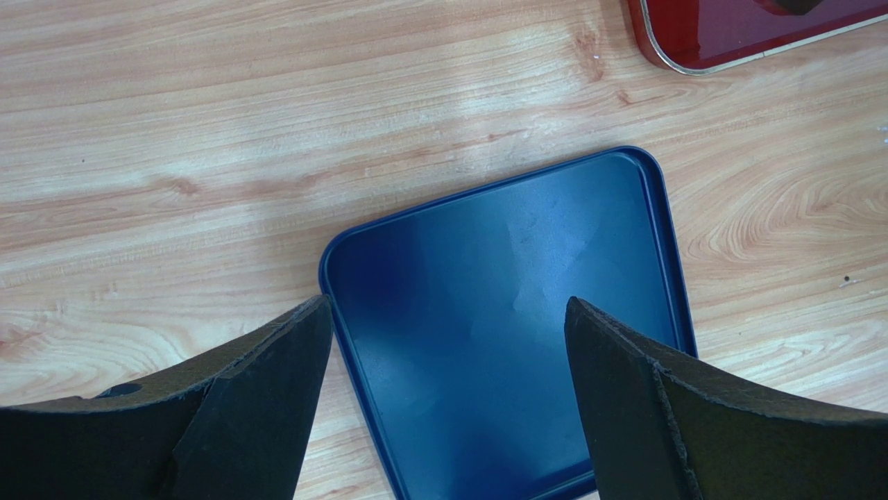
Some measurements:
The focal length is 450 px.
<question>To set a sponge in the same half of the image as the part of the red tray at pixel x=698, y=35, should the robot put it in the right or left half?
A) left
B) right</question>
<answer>B)</answer>
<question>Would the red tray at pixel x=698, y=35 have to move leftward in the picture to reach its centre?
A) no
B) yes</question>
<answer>B)</answer>
